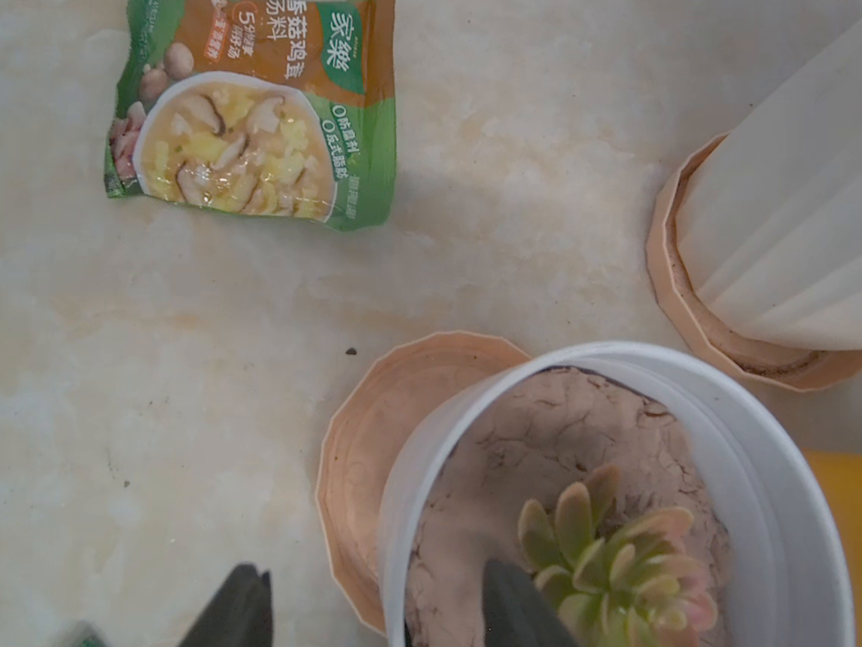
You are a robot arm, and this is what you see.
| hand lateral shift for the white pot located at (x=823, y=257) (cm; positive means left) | -16.7 |
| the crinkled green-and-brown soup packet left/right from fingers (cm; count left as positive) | 5.6 |
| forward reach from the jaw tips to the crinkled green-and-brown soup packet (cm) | 20.1 |
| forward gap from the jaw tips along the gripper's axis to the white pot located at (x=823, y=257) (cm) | 10.6 |
